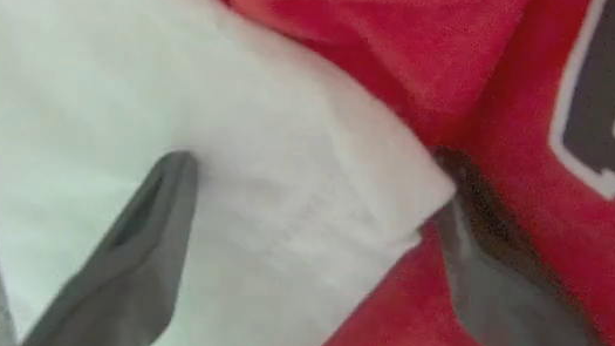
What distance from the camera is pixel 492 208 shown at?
0.278ft

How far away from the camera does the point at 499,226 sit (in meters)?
0.08

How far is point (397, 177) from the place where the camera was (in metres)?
0.09

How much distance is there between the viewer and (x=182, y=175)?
0.10m

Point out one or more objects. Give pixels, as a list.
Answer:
- white sleeve [118, 63]

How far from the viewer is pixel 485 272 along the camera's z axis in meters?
0.08
